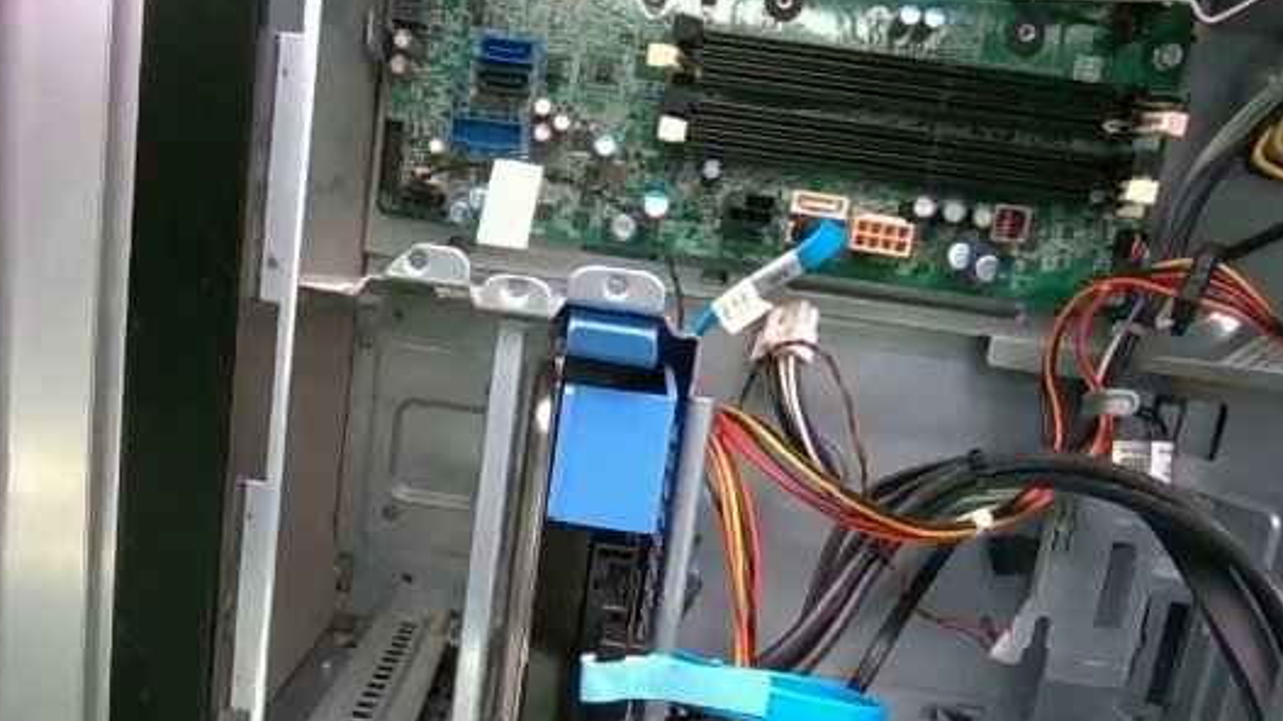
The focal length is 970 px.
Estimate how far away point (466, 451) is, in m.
0.340
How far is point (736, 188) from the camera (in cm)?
30.5
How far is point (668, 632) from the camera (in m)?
0.195
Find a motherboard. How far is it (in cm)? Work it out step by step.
Position in the image: (729, 57)
Edges: (386, 37), (1177, 98)
Apparent size = sqrt((1177 - 386)^2 + (98 - 37)^2) = 793 px
Physical size: about 24.0 cm
Distance from the camera = focal length * physical size / apparent size = 970 * 24.0 / 793 = 29.4 cm
